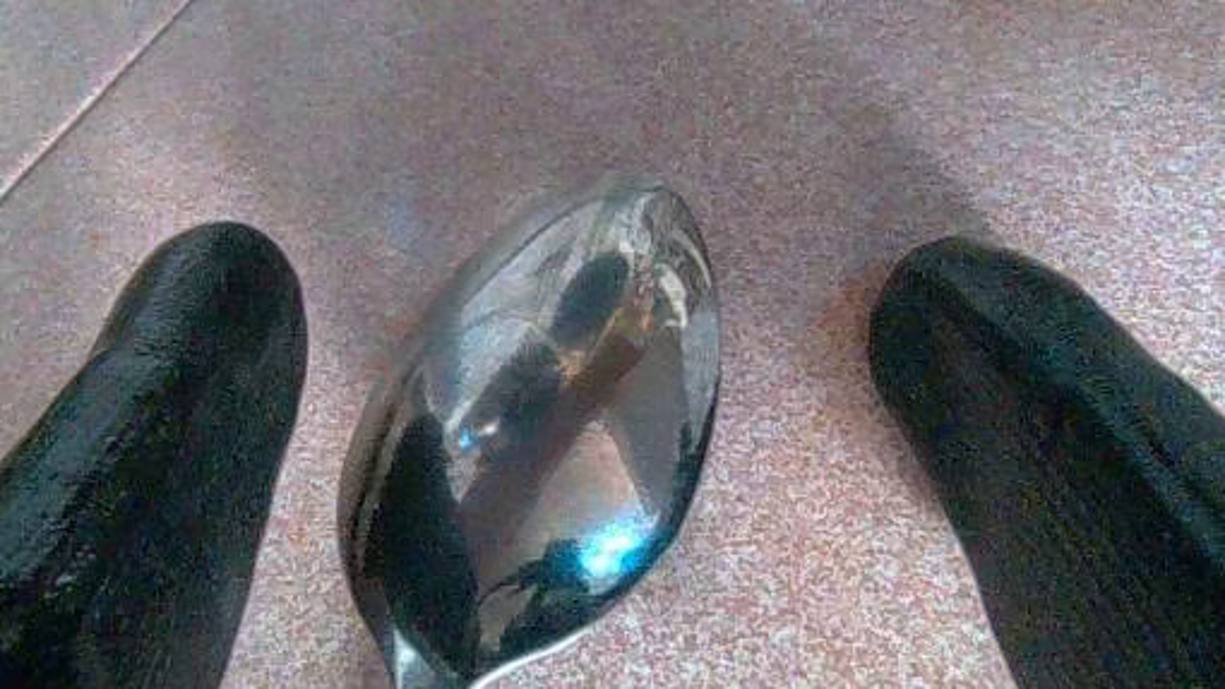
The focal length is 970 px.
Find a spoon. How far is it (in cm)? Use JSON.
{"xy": [611, 346], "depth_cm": 10.9}
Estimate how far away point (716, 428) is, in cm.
11.0
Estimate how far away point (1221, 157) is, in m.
0.108
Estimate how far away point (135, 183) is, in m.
0.161
